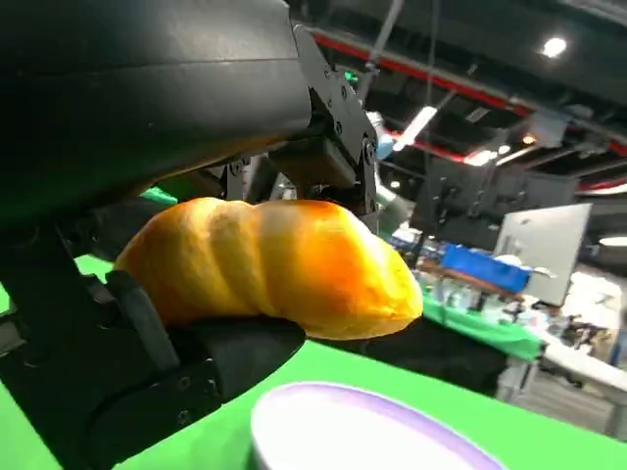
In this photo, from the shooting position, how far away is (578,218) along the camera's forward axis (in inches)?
50.81

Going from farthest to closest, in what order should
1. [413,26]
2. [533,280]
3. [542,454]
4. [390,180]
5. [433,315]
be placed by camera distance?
[390,180] > [413,26] > [533,280] > [433,315] > [542,454]

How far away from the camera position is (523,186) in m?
2.274

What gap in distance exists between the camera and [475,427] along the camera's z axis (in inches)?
17.27

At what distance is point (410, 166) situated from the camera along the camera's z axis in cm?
585.8

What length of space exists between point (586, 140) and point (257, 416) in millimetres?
5529

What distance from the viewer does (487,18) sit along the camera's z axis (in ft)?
11.007

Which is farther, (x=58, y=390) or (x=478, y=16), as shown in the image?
(x=478, y=16)

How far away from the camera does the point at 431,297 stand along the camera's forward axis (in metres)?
1.049

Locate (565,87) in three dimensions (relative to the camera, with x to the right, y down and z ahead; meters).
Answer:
(2.590, -1.569, 4.001)

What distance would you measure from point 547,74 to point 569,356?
346.7cm

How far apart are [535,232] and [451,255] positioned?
1.941 feet

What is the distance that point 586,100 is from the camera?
160.53 inches

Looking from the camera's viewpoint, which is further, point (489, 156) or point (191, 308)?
point (489, 156)

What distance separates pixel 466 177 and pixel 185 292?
258.3 cm

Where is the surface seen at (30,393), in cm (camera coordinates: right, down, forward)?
(-5.4, 3.0, 7.2)

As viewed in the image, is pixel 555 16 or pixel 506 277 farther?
pixel 555 16

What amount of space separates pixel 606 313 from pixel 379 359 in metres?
4.921

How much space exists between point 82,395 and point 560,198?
253.8 cm

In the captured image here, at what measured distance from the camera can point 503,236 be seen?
1.723m

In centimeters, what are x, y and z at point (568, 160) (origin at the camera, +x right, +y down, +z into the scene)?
(365.3, -112.3, 558.6)

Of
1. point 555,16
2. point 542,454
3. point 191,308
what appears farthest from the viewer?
point 555,16

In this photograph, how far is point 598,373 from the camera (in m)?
1.144
